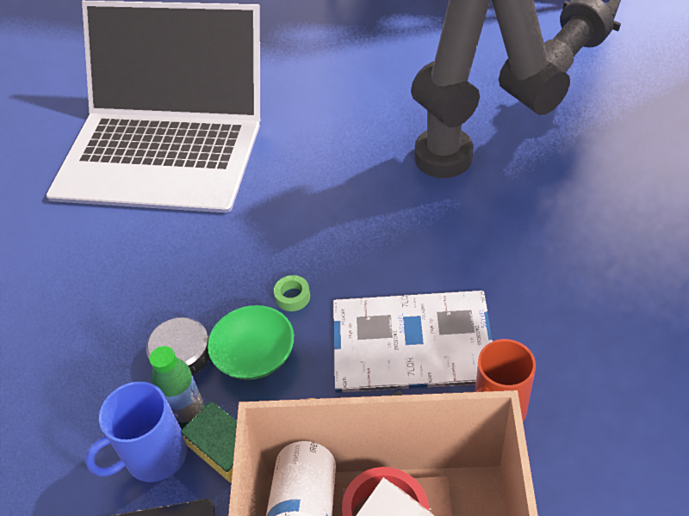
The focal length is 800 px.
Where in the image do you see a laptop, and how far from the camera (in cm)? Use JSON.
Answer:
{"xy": [165, 106], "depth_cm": 143.6}

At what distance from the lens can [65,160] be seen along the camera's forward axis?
4.552ft

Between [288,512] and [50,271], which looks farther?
[50,271]

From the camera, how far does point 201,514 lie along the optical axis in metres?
0.964

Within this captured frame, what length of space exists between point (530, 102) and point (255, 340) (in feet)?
1.746

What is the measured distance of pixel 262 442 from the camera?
0.929 meters

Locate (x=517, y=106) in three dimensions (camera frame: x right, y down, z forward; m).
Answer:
(0.302, -0.266, 1.405)

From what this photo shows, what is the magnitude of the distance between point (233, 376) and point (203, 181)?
0.401m

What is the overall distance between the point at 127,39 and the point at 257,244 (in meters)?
0.471

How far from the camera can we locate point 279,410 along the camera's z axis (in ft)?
2.861

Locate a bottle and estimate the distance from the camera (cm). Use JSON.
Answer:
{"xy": [176, 384], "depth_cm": 97.6}

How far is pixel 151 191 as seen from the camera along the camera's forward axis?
1322mm

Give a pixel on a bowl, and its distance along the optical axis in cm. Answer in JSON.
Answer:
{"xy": [251, 342], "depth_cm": 112.3}

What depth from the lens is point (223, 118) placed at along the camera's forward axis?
4.673 ft

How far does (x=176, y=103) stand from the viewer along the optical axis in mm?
1431

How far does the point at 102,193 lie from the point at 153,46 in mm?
286

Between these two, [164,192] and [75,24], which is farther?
[75,24]

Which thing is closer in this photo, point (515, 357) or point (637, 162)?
point (515, 357)

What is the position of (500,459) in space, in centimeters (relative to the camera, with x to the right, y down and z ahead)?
(18.8, 24.3, 96.6)

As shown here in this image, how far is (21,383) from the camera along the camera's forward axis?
3.653 feet
